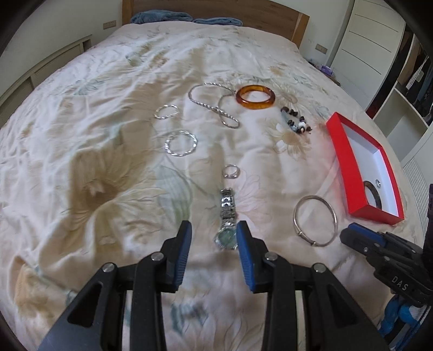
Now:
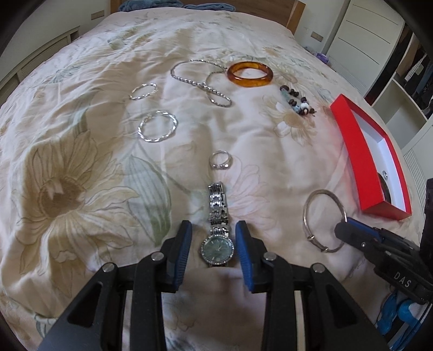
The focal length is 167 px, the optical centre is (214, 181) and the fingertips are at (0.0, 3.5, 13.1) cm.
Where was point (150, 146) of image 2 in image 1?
[176, 158]
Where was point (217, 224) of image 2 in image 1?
[227, 219]
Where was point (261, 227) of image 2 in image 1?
[261, 220]
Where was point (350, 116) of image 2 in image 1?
[342, 133]
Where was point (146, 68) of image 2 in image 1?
[167, 90]
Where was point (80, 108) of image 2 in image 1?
[114, 124]
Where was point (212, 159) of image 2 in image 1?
[224, 171]
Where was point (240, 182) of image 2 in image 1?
[245, 187]
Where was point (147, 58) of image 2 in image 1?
[167, 80]
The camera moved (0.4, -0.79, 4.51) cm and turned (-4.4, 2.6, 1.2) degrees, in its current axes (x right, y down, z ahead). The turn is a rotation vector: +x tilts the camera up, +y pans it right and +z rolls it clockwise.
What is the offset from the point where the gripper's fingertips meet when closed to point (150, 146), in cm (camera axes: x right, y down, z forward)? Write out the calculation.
Match in image 1: (176, 158)
Lens distortion: too large to triangulate
Depth by eye ≈ 13.7 cm
Right of the camera ≈ -5.7 cm
Down from the camera ≈ -3.2 cm
Offset = (right, down, depth) - fingertips = (-5.7, -3.2, 13.7) - (0.0, 3.5, 13.1) = (-5.7, -6.7, 0.6) cm
Between the fingers? no
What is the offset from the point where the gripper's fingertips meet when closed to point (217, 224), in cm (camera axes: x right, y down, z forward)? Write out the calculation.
Match in image 1: (227, 219)
Lens distortion: small
Corrected for the turn = (227, 219) rotated by (4.4, -2.6, -1.2) degrees = (220, 205)
Shift in y = 205 - 224 = -19 px
Pixels from centre = 205 - 181 = 24 px
Depth = (focal length × move down - pixels from centre × move ahead) / shift = (167 × (-0.79) - 24 × 4.51) / (-19) = (-131.93 - 108.24) / (-19) = -240.17 / (-19) = 12.6 cm
Right of the camera = (x - centre x) × depth / focal length = (217 - 214) × 12.6 / 167 = 0.2 cm
Down from the camera = (y - centre y) × depth / focal length = (224 - 181) × 12.6 / 167 = 3.2 cm
Offset = (right, down, depth) - fingertips = (0.2, 3.2, 12.6) - (0.0, 3.5, 13.1) = (0.2, -0.3, -0.5) cm
Between the fingers? yes
